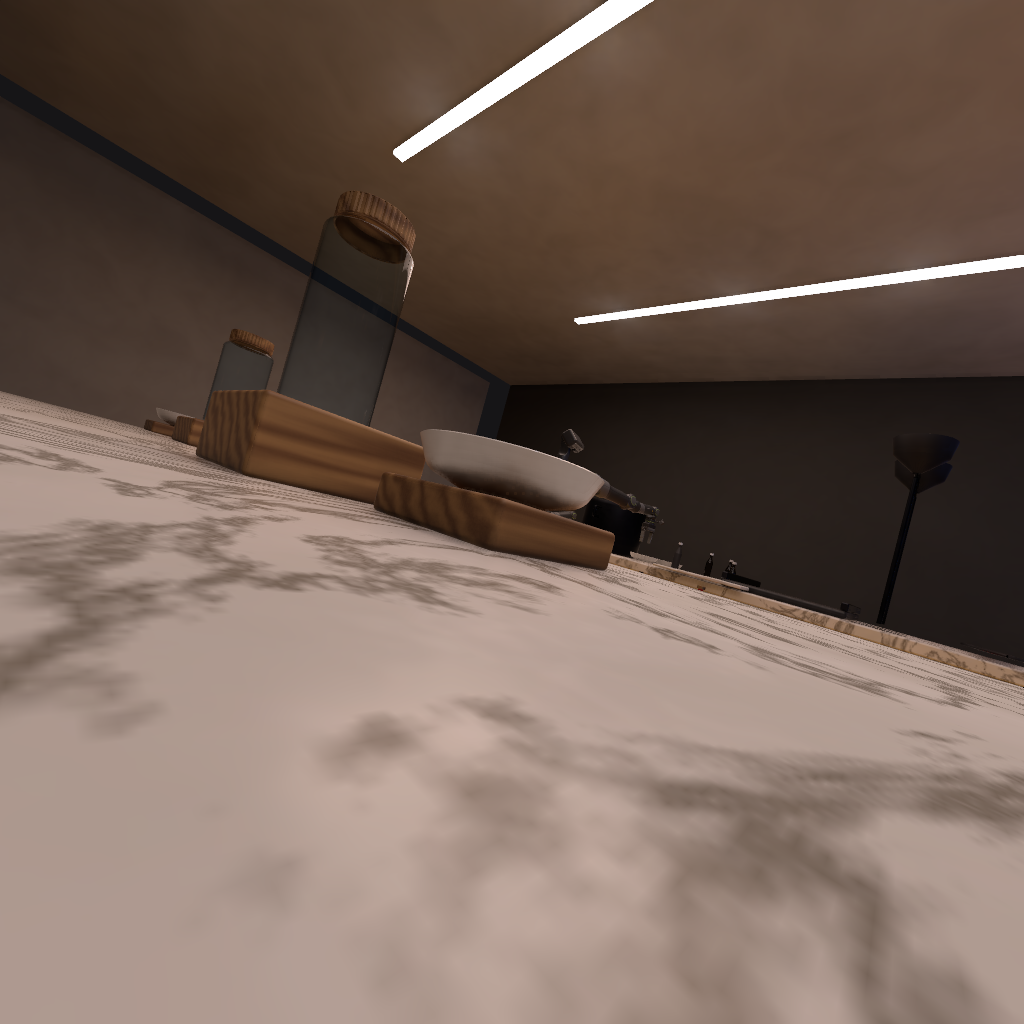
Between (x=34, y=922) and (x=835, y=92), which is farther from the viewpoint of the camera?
(x=835, y=92)

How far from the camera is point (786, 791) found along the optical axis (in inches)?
3.60

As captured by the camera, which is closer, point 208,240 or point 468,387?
point 208,240

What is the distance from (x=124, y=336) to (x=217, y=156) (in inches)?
80.96

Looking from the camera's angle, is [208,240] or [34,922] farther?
[208,240]

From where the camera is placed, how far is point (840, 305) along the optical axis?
3376 mm

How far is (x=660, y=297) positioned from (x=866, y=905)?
4.475 meters

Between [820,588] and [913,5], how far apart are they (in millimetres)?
3959

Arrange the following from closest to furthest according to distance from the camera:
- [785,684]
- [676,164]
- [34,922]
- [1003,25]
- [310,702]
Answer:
[34,922], [310,702], [785,684], [1003,25], [676,164]

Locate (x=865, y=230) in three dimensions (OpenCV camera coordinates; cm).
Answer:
(211.4, -168.3, 265.9)

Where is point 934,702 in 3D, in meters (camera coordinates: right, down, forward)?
(0.250, 0.113, 0.263)

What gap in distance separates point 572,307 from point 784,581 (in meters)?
3.472

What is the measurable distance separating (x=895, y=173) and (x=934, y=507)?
111.99 inches

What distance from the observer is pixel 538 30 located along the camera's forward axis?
206.0 centimetres

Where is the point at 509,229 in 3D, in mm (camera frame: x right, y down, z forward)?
(-20, -2243, 3531)

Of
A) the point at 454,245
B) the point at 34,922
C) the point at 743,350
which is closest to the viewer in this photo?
the point at 34,922

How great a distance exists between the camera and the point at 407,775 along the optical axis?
2.51 inches

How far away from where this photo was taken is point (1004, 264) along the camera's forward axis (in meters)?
2.599

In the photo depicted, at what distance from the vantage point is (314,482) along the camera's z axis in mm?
711

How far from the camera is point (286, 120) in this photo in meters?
3.021

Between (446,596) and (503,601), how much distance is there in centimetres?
3.4

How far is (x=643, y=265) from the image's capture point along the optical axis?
11.579ft

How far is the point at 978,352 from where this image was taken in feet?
11.447
